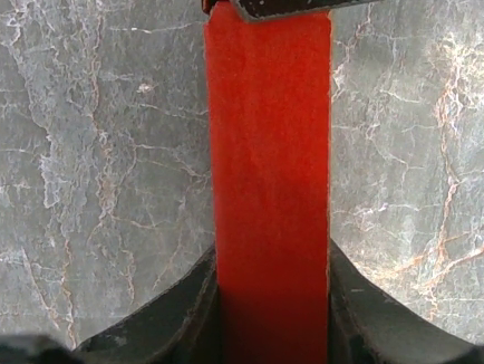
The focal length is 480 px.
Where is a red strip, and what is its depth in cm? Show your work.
Position in the image: (268, 57)
Edge pixels: (216, 227), (327, 227)
Size in pixels = 327 - 216 = 111 px
Actual size ≈ 2.3 cm
Distance = focal length × actual size / size in pixels = 480 × 2.3 / 111 = 9.9 cm
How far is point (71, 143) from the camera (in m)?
0.178
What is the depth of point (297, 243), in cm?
10.0
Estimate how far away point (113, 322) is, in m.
0.195
